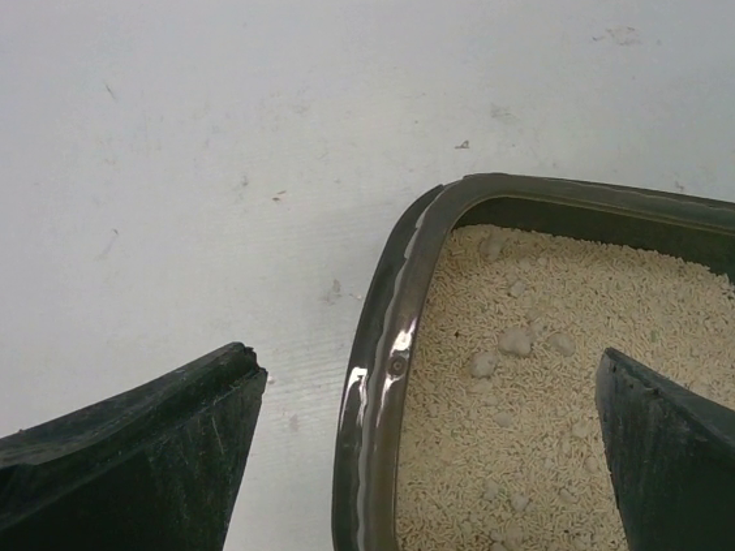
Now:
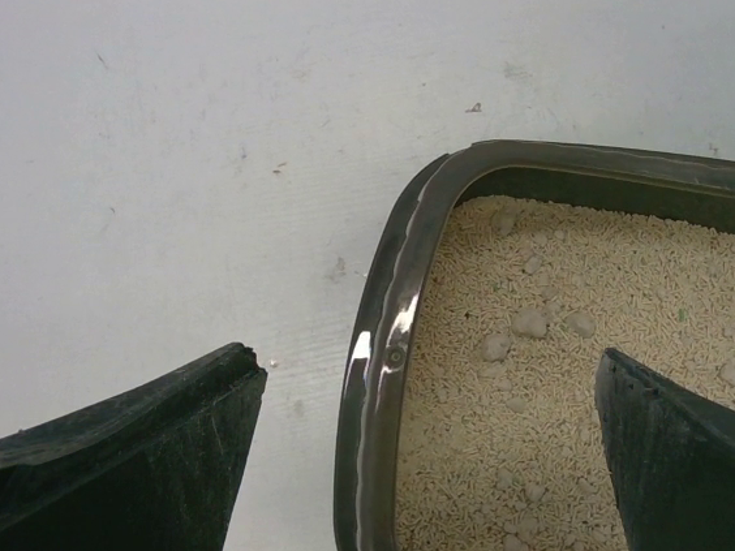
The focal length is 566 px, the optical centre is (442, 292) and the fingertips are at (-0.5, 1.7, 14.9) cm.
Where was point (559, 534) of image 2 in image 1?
[543, 543]
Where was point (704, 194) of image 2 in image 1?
[673, 225]
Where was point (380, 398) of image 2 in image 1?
[383, 405]
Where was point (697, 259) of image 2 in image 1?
[667, 286]
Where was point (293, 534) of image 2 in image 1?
[287, 546]
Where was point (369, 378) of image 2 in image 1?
[371, 387]
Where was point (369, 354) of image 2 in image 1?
[371, 365]
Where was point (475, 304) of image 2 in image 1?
[464, 324]
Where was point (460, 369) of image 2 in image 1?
[450, 385]
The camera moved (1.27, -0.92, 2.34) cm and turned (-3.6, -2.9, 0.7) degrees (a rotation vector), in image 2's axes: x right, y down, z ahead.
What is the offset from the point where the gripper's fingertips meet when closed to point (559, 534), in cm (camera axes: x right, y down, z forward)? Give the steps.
Match in image 1: (543, 543)
Lens distortion: small
With the camera's turn undone = (543, 543) rotated by (3.6, 2.9, -0.7) degrees = (573, 502)
Parallax in y = 502 - 534 = -32 px
Pixels from centre = 502 - 292 = 210 px
Depth = (focal length × move down - pixels from centre × move ahead) / parallax = (566 × (-0.92) - 210 × 2.34) / (-32) = (-520.72 - 491.4) / (-32) = -1012.12 / (-32) = 31.6 cm
Right of the camera = (x - centre x) × depth / focal length = (559 - 442) × 31.6 / 566 = 6.5 cm
Down from the camera = (y - centre y) × depth / focal length = (534 - 292) × 31.6 / 566 = 13.5 cm
Offset = (right, down, depth) - fingertips = (6.5, 13.5, 31.6) - (-0.5, 1.7, 14.9) = (7.0, 11.8, 16.7) cm
If I closed now, would that point be between the fingertips? no
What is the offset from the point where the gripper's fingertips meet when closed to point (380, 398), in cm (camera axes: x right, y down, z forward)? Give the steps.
Match in image 1: (383, 405)
Lens distortion: small
With the camera's turn undone = (383, 405) rotated by (3.6, 2.9, -0.7) degrees = (413, 369)
Parallax in x = 413 - 380 = 33 px
Pixels from centre = 413 - 442 = -29 px
Depth = (focal length × move right - pixels from centre × move ahead) / parallax = (566 × 1.27 - (-29) × 2.34) / 33 = (718.82 - (-67.86)) / 33 = 786.68 / 33 = 23.8 cm
Right of the camera = (x - centre x) × depth / focal length = (380 - 442) × 23.8 / 566 = -2.6 cm
Down from the camera = (y - centre y) × depth / focal length = (398 - 292) × 23.8 / 566 = 4.5 cm
Offset = (right, down, depth) - fingertips = (-2.6, 4.5, 23.8) - (-0.5, 1.7, 14.9) = (-2.1, 2.8, 8.9) cm
If I closed now, would that point be between the fingertips? no
